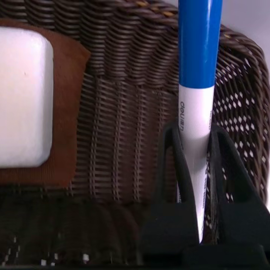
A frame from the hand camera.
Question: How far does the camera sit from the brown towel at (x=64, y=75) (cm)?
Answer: 19.4 cm or so.

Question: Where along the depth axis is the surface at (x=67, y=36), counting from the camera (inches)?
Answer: The surface at (x=67, y=36) sits about 8.1 in away.

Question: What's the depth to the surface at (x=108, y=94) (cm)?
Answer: It's roughly 25.9 cm from the lens.

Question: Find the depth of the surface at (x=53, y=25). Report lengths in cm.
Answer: Looks like 20.1 cm.

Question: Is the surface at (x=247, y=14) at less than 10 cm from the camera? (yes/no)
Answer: no

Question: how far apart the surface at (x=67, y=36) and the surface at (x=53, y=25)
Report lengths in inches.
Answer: Close to 0.5 in.

